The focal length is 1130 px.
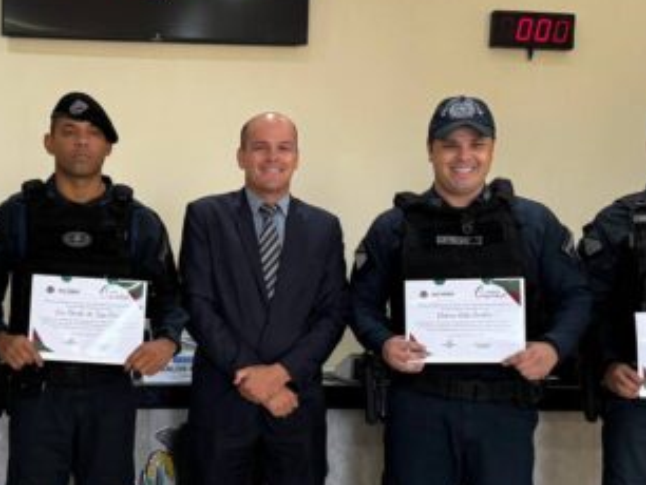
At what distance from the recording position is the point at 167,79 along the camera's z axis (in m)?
4.79

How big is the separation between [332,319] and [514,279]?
0.50 metres

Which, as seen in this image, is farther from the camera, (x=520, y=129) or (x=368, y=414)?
(x=520, y=129)

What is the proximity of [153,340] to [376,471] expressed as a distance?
0.99m

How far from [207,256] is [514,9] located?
8.19 ft

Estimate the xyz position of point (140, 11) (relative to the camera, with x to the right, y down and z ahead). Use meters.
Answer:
(-0.76, -0.96, 4.68)

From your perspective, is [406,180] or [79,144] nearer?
[79,144]

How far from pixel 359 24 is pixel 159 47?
0.88m

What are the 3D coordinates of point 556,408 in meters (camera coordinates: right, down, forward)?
(0.75, 0.54, 3.75)

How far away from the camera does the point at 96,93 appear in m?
4.69

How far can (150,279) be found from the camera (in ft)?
10.3

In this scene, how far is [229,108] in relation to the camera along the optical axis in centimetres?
485

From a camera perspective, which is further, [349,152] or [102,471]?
[349,152]

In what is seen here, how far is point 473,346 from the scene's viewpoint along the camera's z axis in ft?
10.2

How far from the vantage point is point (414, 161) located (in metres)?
5.08

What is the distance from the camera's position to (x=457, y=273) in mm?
3165

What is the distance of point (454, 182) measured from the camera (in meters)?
3.24

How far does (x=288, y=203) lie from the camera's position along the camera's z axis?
3242 millimetres

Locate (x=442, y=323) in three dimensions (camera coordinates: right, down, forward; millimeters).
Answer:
(320, 223, 3126)

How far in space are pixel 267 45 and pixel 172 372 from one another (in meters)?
1.78

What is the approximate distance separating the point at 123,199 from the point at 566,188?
2.71m
